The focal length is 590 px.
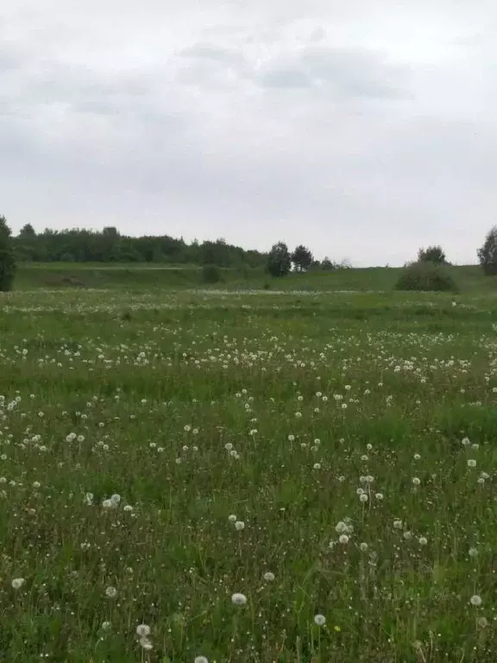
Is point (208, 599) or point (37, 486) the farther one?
point (37, 486)

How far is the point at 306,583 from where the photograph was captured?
3773 mm

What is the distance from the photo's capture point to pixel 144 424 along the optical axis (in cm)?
718

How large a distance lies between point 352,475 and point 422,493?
686 millimetres

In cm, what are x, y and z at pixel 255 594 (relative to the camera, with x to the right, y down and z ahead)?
(4, 161, 362)

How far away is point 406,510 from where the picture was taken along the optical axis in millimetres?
4871

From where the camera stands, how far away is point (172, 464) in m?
5.83

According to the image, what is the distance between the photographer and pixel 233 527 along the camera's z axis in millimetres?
4555

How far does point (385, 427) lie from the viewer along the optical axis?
708 cm

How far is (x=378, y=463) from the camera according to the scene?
19.6ft

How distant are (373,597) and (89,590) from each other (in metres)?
1.73

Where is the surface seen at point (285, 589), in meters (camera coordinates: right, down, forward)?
(0.23, 1.60, 3.69)

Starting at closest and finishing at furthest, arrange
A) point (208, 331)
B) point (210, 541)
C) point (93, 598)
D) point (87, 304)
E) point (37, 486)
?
point (93, 598) → point (210, 541) → point (37, 486) → point (208, 331) → point (87, 304)

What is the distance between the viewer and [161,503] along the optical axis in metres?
5.06

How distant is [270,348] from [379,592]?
1058cm

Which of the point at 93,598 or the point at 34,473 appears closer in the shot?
the point at 93,598

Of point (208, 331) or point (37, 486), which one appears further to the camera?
point (208, 331)

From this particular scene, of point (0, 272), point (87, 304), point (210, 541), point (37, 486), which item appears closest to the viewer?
point (210, 541)

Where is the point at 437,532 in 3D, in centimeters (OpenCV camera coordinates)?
(142, 151, 446)

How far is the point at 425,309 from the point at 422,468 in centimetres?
2230

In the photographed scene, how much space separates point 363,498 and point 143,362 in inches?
284

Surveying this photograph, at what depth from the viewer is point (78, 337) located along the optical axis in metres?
15.2

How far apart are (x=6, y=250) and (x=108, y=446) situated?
65.2 meters
